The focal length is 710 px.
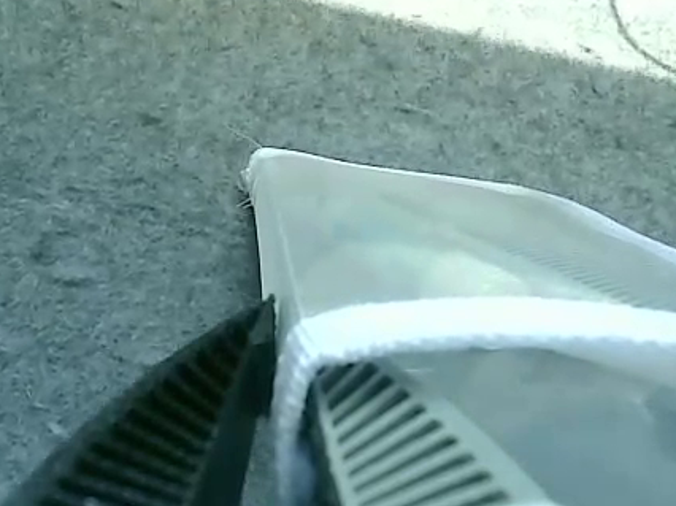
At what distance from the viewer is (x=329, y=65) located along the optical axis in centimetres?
31.7

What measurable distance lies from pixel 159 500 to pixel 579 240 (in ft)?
0.772

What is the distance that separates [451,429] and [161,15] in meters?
0.267

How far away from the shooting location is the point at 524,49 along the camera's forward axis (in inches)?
12.90

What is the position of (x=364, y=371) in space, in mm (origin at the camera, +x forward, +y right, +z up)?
(113, 4, -18)

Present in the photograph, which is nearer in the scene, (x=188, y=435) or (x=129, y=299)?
(x=188, y=435)

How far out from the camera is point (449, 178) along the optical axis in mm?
311

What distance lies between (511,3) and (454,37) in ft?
0.106

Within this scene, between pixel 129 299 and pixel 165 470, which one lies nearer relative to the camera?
pixel 165 470

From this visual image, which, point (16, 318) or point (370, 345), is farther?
point (16, 318)

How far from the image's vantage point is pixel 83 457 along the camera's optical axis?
94 mm

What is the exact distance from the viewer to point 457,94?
0.321m

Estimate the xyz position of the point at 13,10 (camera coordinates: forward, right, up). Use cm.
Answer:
(30.7, -14.3, 10.7)

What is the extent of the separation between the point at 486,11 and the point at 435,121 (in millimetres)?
59

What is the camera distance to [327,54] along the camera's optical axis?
1.042 feet

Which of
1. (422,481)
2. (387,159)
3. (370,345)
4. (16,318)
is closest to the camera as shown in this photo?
(422,481)

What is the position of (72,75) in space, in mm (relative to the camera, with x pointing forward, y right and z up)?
(304, -116, 77)

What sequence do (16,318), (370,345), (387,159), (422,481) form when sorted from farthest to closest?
(387,159), (16,318), (370,345), (422,481)

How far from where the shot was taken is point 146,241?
0.296 m

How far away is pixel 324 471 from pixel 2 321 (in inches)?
8.98

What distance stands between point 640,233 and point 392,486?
0.260 m

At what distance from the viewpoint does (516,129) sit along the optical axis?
321 millimetres

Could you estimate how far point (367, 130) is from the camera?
0.314 metres
